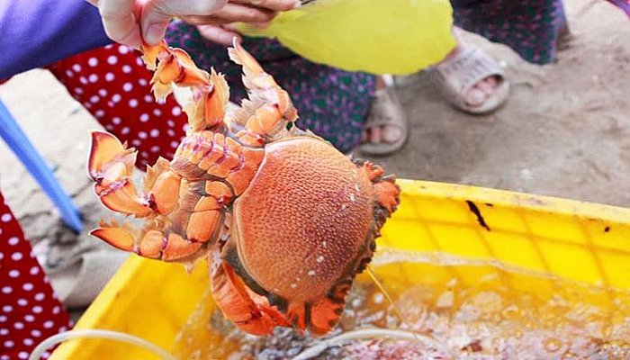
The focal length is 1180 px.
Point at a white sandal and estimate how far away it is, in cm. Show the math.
Location: (468, 77)
Endpoints: (432, 67), (508, 94)
Apparent size = sqrt((508 - 432)^2 + (94 - 67)^2) = 81 px
True size: about 14.0 cm
Distance from the camera = focal length * true size / apparent size = 1180 * 14.0 / 81 = 204.0 cm
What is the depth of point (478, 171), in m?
1.90
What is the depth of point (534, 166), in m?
1.88
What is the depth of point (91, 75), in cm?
173.4
